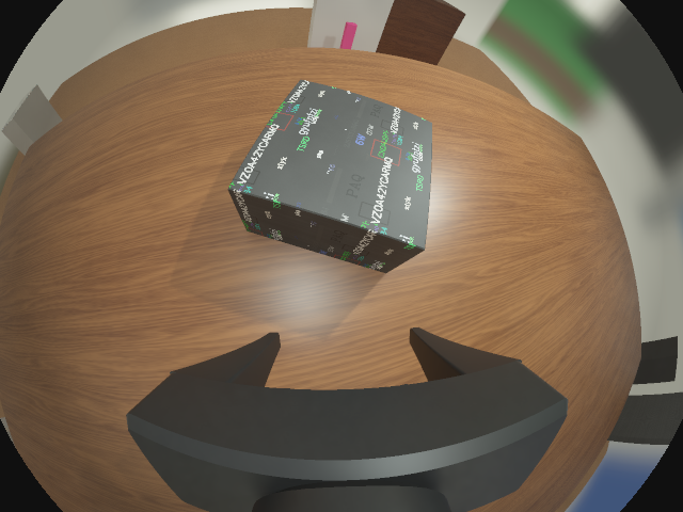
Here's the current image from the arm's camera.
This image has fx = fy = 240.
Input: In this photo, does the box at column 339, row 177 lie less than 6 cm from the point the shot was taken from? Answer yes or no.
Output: No.
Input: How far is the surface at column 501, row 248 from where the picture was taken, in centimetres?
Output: About 24.2 cm.
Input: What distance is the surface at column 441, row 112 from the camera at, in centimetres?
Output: About 29.8 cm.
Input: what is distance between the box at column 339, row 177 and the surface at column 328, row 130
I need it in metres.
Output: About 0.043 m.
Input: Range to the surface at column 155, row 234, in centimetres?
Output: About 17.3 cm.
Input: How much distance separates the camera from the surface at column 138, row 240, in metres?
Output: About 0.167 m.
